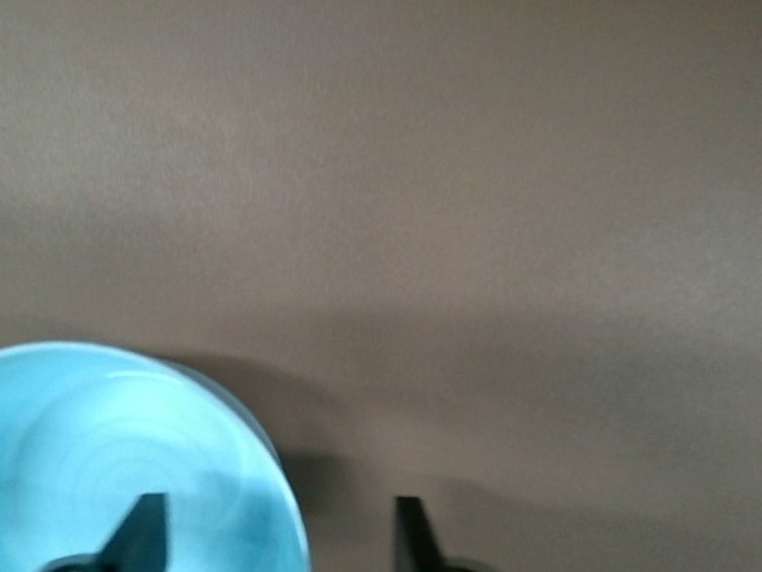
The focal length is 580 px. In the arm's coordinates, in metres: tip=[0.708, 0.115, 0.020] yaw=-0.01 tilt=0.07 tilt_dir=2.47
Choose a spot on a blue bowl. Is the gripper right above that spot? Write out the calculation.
Blue bowl: pixel (8, 470)
Where the gripper would land: (287, 511)
Error right in the image ≈ -0.086 m
Error up in the image ≈ 0.012 m
Image right, in the arm's axes = (cos(yaw), sin(yaw)) = (cos(-0.01), sin(-0.01)) = (1.000, -0.010)
Image up, in the arm's axes = (-sin(yaw), cos(yaw)) = (0.010, 1.000)
Move = error right × image right + error up × image up = -0.086 × (1.000, -0.010) + 0.012 × (0.010, 1.000) = (-0.086, 0.013) m
New position = tip + move = (0.708, 0.115) + (-0.086, 0.013) = (0.622, 0.128) m
Length of the move = √((-0.086)² + 0.013²) = 0.087 m
Lined up (within 0.02 m)? 0.087 ≥ 0.02, so no
